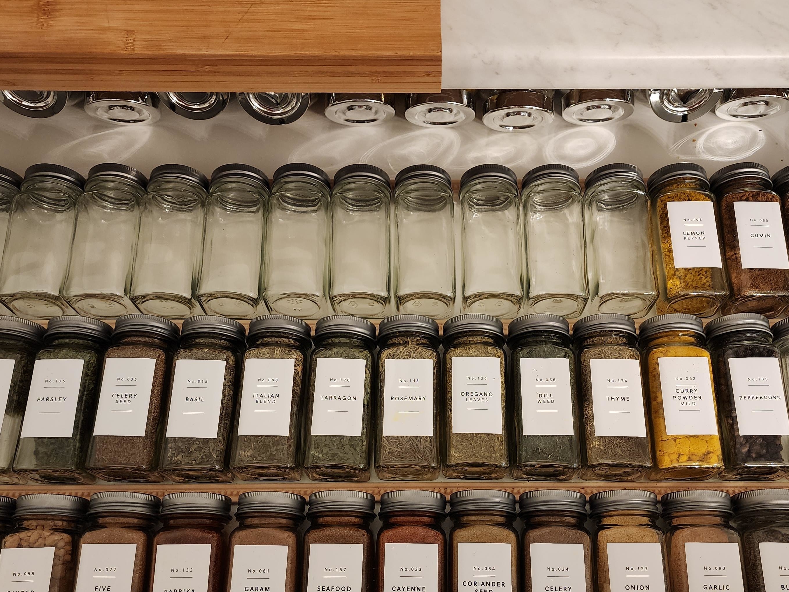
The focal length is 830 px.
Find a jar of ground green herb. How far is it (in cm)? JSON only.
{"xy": [340, 400], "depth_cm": 52.1}
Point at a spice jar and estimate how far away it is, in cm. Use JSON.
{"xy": [337, 583], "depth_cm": 48.3}
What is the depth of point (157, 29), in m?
0.472
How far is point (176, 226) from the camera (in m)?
0.598
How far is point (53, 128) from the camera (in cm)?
65.9
